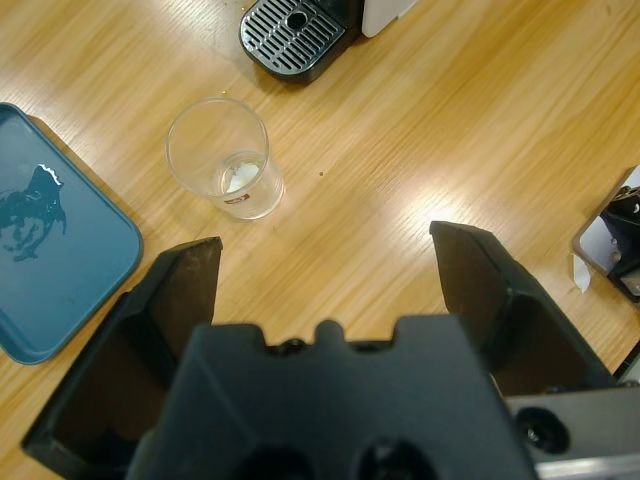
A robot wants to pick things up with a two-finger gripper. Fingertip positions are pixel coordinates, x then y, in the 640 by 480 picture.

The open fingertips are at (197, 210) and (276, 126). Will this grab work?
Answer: Yes

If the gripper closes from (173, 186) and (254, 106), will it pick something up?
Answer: Yes

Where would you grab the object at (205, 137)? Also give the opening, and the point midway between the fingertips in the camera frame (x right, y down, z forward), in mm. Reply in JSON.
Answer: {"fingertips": [[182, 195], [271, 122]], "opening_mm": 90, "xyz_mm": [-77, -78, 231]}

